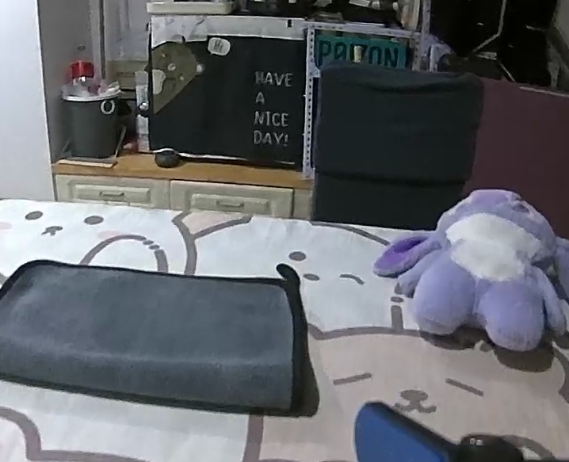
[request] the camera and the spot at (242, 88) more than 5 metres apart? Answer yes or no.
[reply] no
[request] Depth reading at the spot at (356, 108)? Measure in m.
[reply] 1.30 metres
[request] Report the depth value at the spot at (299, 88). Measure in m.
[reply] 2.22 metres
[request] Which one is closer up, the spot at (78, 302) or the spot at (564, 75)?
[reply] the spot at (78, 302)
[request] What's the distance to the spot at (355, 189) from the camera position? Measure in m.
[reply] 1.39 metres
